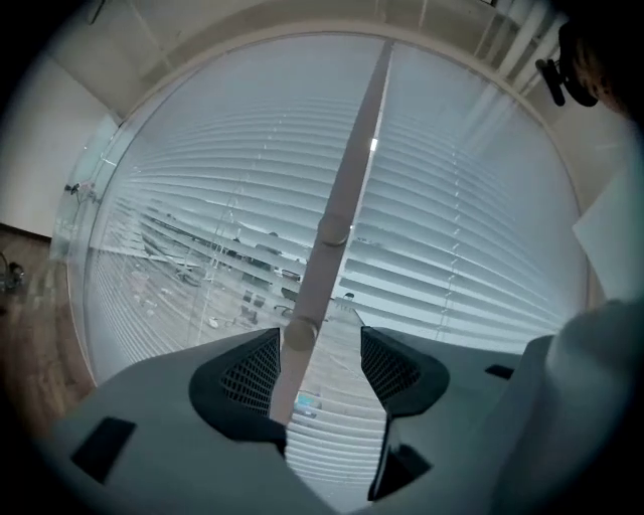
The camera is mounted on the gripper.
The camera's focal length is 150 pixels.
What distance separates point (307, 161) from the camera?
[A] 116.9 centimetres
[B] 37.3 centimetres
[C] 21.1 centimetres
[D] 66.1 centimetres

[C] 21.1 centimetres

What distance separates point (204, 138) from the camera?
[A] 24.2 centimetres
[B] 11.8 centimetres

[A] 24.2 centimetres

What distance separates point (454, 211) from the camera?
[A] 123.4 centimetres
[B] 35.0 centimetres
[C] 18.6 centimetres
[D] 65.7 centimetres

[C] 18.6 centimetres

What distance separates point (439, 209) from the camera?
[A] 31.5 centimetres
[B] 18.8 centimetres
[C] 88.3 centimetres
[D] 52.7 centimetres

[B] 18.8 centimetres

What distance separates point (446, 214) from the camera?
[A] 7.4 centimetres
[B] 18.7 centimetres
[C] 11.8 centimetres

[B] 18.7 centimetres

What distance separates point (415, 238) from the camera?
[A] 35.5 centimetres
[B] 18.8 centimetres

[B] 18.8 centimetres

